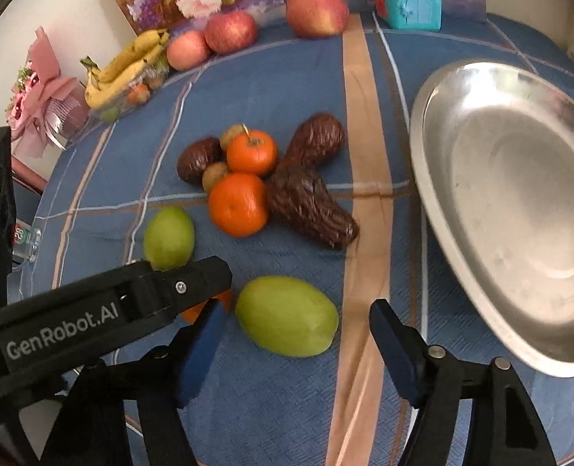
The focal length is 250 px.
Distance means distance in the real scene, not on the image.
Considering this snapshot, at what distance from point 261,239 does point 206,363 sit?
87 mm

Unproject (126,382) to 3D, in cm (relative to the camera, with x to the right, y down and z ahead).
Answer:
(-5.2, 4.8, 5.7)

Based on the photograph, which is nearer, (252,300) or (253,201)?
(252,300)

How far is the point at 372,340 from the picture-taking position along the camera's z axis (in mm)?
114

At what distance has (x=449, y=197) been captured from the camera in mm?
119

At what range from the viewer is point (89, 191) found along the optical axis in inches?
10.91

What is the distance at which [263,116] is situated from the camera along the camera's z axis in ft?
0.63

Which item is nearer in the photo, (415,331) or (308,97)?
(415,331)

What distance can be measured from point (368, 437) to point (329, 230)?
0.12 metres

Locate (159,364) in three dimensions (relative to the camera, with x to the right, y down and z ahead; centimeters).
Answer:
(-4.3, 4.4, 6.7)

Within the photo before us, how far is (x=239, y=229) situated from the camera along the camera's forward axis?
0.14 meters

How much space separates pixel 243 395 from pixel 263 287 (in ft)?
0.24

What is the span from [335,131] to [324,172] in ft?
0.10

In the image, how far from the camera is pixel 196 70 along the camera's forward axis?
0.28 m

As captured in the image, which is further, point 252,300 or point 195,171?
point 195,171

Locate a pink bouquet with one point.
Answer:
[41, 94]

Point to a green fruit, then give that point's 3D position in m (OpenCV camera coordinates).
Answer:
[286,315], at (0.000, 0.037, 0.106)

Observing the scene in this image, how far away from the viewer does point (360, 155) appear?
0.15 meters

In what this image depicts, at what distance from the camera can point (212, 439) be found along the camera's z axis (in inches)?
4.58

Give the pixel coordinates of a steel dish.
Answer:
[450,219]
